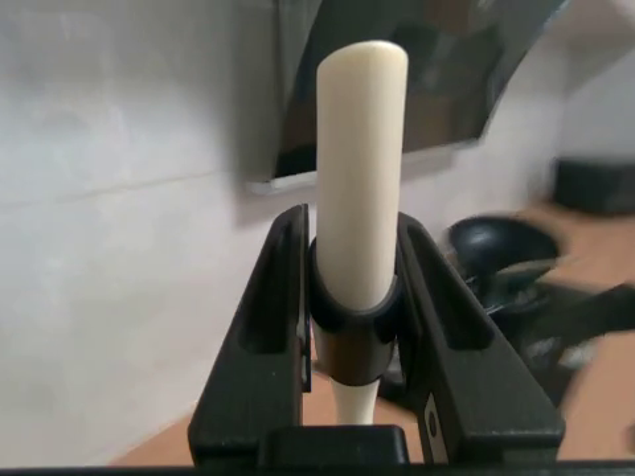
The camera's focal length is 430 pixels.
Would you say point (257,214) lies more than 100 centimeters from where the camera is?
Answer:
No
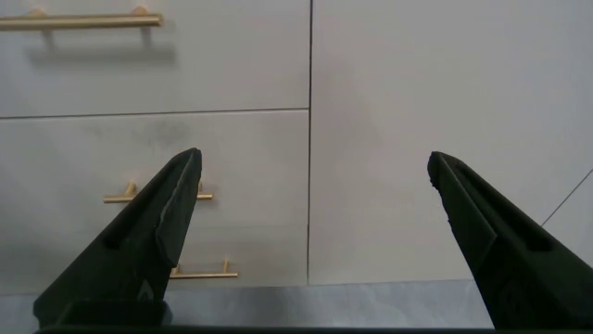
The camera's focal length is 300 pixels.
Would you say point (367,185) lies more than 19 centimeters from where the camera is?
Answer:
Yes
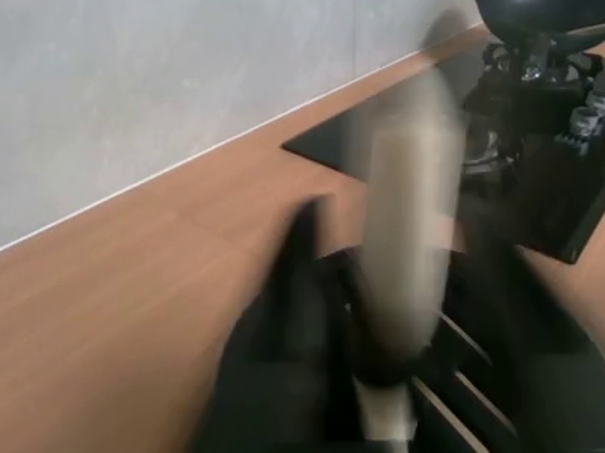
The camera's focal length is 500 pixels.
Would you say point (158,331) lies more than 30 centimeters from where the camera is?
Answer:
Yes
